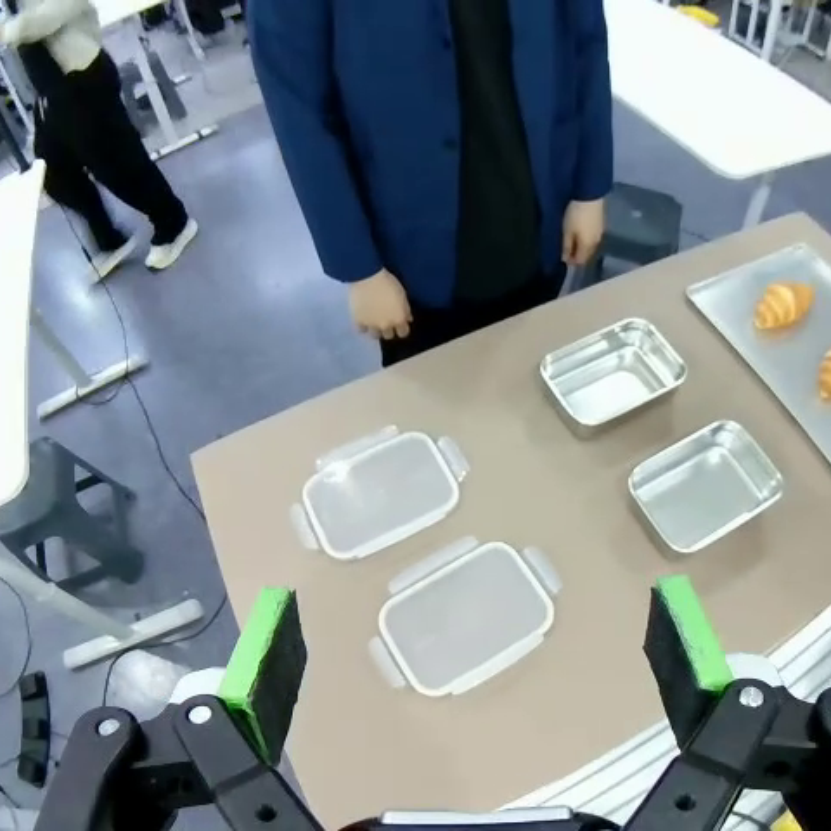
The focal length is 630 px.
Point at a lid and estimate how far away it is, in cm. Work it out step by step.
Location: (478, 613)
Opposite edges: (394, 662), (538, 579)
Apparent size = sqrt((538 - 394)^2 + (662 - 579)^2) = 166 px
Actual size ≈ 19.6 cm
Distance from the camera = focal length * actual size / apparent size = 630 * 19.6 / 166 = 74.4 cm
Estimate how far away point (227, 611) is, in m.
1.61
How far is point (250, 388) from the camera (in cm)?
200.3
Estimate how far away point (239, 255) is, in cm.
235.8
